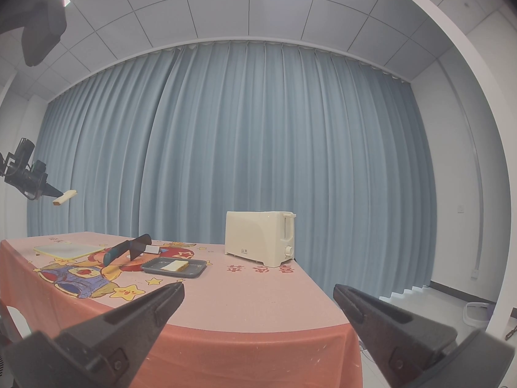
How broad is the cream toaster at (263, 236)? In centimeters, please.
15.0 centimeters.
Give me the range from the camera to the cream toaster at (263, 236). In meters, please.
0.463 meters.
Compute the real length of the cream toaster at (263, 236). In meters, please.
0.239 meters.
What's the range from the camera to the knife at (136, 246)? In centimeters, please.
41.6 centimeters.
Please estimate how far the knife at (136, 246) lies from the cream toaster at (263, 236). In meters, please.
0.399 meters.
